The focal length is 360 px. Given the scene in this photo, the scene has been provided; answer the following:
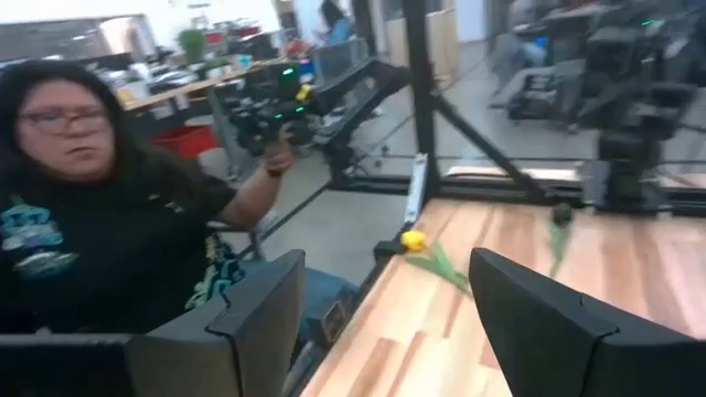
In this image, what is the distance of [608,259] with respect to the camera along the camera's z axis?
543mm

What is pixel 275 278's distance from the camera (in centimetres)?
8.3

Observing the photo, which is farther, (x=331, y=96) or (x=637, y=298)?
(x=331, y=96)

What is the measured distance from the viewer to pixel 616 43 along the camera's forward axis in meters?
0.442

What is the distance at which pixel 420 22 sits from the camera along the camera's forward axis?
0.650 meters

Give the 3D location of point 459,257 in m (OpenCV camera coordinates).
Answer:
(0.180, 0.098, 0.612)

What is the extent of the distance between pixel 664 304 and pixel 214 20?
14.425ft

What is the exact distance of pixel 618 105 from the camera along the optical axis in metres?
0.454

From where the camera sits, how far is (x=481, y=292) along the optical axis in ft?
0.321

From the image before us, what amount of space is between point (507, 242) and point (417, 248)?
0.517ft

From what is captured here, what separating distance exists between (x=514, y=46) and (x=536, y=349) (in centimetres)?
398.0

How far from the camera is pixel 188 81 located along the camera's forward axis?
3.098 meters

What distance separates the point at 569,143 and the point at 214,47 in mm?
3441

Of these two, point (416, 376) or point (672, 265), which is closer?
point (416, 376)

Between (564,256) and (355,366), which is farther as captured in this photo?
(564,256)

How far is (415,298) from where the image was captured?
1.785 feet

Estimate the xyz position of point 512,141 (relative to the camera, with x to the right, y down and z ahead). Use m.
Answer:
(1.404, -0.520, 3.163)

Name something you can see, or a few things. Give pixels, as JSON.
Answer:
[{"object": "person", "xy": [99, 221]}]
